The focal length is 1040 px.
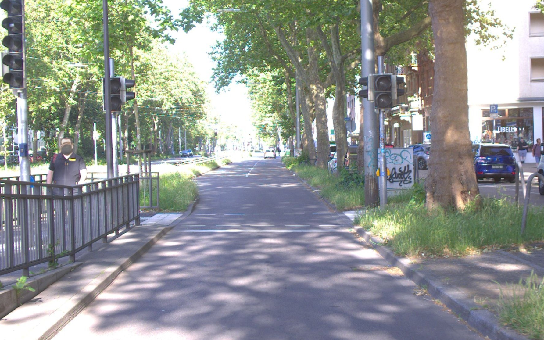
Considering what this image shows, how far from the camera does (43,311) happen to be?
31.4ft

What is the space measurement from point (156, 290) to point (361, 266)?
11.9 feet

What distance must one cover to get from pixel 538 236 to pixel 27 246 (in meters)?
7.30

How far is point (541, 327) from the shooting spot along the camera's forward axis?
25.8ft

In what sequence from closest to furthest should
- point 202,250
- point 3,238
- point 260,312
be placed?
point 3,238, point 260,312, point 202,250

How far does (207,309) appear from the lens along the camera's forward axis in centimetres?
1033

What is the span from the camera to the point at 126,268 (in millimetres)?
13148

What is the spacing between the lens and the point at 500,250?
13748 mm

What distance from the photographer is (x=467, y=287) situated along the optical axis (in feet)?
35.8

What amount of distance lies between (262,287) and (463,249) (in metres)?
3.09

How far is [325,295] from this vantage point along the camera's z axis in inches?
452

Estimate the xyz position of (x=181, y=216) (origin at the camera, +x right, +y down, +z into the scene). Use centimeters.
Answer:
(-213, 109, 2462)

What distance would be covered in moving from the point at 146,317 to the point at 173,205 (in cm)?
1613

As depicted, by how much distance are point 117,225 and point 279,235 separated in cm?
394

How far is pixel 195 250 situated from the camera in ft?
54.5

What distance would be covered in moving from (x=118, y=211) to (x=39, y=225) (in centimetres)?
587

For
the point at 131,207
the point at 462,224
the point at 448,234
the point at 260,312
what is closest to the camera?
the point at 260,312

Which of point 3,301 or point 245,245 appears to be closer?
point 3,301

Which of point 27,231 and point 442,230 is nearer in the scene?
point 27,231

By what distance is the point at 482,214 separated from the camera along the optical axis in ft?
56.2

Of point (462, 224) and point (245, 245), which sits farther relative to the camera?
point (245, 245)

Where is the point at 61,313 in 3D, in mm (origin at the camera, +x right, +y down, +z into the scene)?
(-1899, 1283, 9425)

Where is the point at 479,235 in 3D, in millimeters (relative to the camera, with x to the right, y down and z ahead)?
(2803, 879, 14092)
